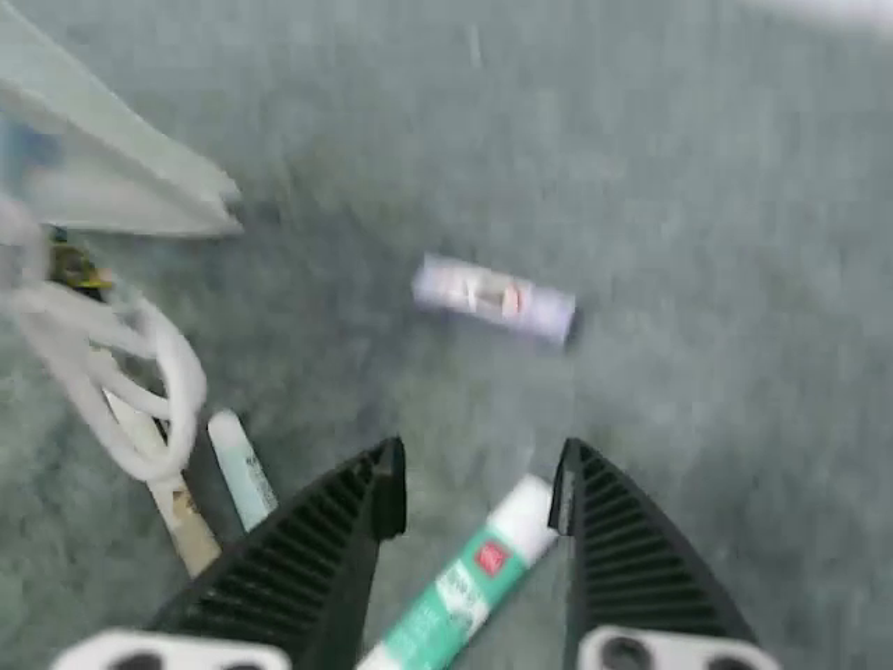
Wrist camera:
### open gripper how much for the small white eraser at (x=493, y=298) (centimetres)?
2.1 centimetres

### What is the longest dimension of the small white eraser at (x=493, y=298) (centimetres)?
6.6 centimetres

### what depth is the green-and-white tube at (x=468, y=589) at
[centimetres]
20.5 centimetres

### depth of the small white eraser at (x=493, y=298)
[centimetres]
24.6 centimetres

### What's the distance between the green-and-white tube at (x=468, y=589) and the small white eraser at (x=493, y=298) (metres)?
0.106 metres

